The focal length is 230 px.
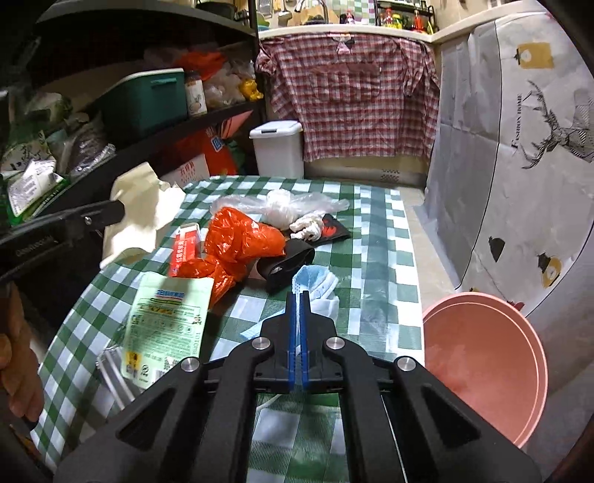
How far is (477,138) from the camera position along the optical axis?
1.422 feet

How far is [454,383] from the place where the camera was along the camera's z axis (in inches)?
12.21

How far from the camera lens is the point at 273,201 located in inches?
11.95

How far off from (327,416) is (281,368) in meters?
0.122

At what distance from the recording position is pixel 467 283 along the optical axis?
51.6 centimetres

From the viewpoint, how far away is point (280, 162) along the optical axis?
3.000 ft

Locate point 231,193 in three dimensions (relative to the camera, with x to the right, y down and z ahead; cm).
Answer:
(-13.6, -10.5, 45.4)

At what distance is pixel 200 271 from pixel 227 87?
94.3cm

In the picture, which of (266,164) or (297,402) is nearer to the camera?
(297,402)

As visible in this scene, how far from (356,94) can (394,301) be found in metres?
0.968

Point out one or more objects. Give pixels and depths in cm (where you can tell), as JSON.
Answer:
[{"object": "pink basin", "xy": [483, 364]}, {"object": "blue face mask", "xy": [316, 281]}, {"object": "orange plastic bag", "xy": [238, 245], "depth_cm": 23.0}, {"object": "clear plastic bag", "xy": [290, 206]}, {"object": "green-white pouch", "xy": [167, 323], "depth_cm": 17.5}]

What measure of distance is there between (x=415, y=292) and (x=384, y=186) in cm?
101.4

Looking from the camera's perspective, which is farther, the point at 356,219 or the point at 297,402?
the point at 356,219

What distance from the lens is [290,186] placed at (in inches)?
18.05

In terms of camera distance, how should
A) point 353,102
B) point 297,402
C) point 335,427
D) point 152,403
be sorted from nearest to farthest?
point 152,403 → point 335,427 → point 297,402 → point 353,102

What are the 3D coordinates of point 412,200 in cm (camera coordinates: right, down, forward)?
(57.4, -21.4, 101.3)

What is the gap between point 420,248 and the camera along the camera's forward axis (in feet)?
2.459

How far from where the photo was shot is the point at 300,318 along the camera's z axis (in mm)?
103
